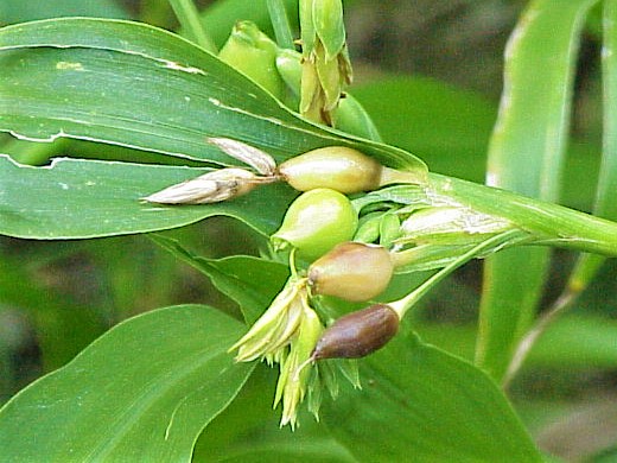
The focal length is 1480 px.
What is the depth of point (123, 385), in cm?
15.8
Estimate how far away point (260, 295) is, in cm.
16.4
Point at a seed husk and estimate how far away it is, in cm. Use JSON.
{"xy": [208, 188], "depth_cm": 14.4}
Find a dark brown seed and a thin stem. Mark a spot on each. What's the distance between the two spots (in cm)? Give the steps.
Dark brown seed: at (357, 334), depth: about 13.6 cm
Thin stem: at (453, 266), depth: about 13.9 cm
Gap across the image: about 1.1 cm
Depth gap = 13.9 - 13.6 = 0.3 cm
Total distance = sqrt(gap across the image^2 + depth gap^2) = sqrt(1.1^2 + 0.3^2) = 1.1 cm
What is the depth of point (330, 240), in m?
0.139
